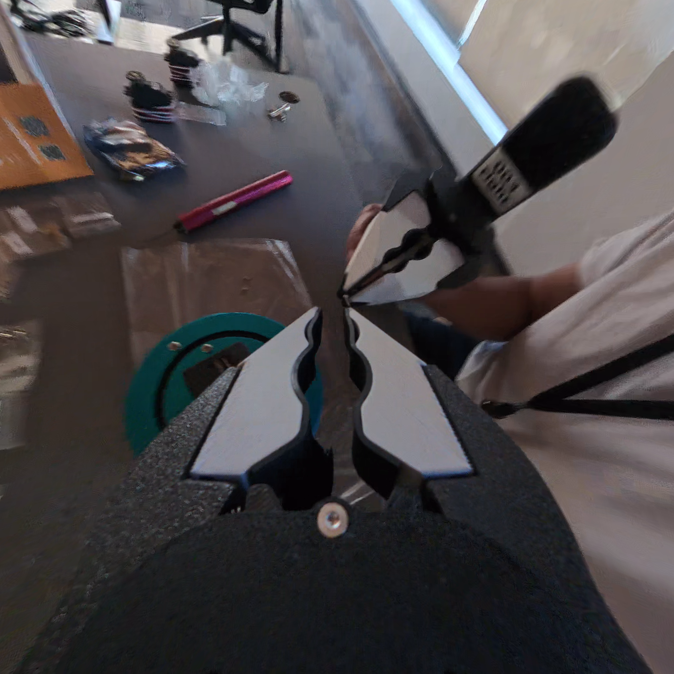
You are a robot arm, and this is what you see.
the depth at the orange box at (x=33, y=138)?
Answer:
approx. 27.2 cm
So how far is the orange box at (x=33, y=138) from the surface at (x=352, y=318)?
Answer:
approx. 38.1 cm
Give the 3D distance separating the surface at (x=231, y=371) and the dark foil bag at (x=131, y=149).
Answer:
approx. 39.4 cm
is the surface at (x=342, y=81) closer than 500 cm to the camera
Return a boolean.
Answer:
true
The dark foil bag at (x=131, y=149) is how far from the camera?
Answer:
approx. 33.3 cm
